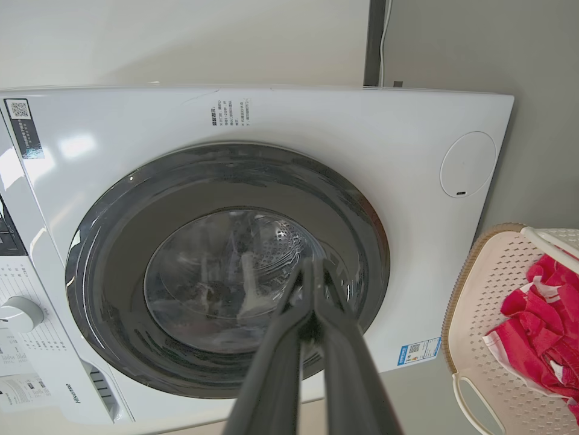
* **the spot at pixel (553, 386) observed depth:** 36.8 centimetres.
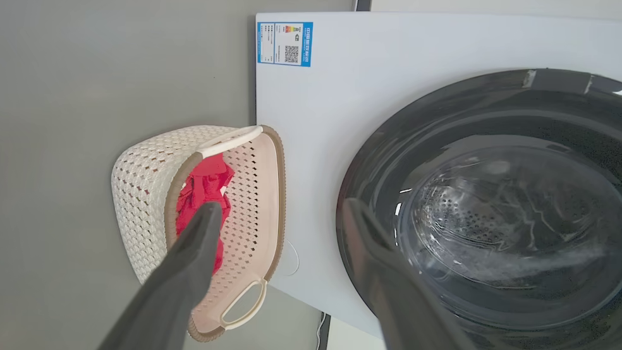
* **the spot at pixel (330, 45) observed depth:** 48.7 centimetres.
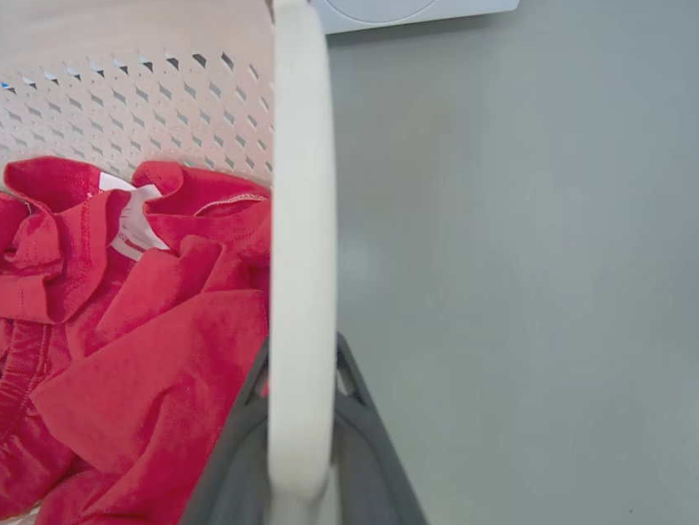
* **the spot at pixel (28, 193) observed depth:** 18.8 centimetres.
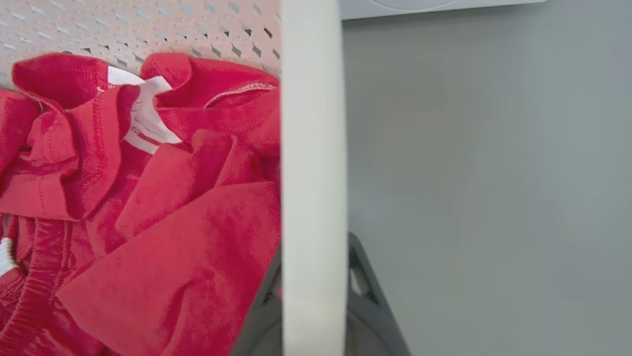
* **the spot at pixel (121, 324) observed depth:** 16.1 centimetres.
